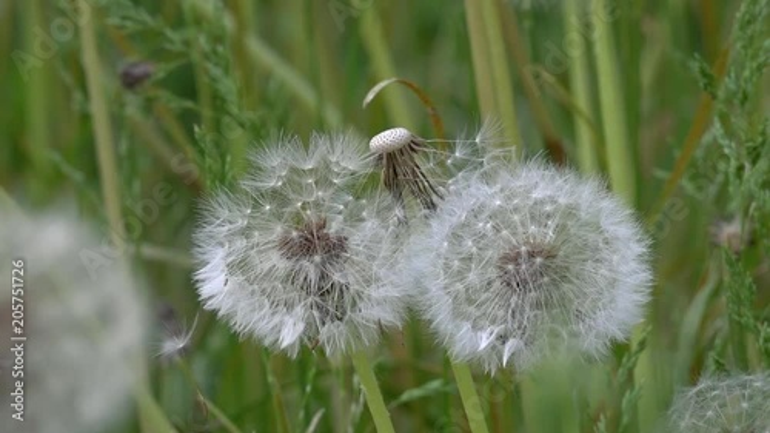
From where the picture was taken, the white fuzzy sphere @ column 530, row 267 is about 42.2 centimeters away.
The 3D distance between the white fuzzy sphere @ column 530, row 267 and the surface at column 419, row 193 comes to 2.6 centimeters.
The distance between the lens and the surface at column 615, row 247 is 42.8 centimeters.
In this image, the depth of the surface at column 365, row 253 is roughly 42.1 centimeters.
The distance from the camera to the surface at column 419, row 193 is 42.0 centimeters.
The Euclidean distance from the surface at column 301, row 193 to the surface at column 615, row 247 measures 6.4 centimeters.
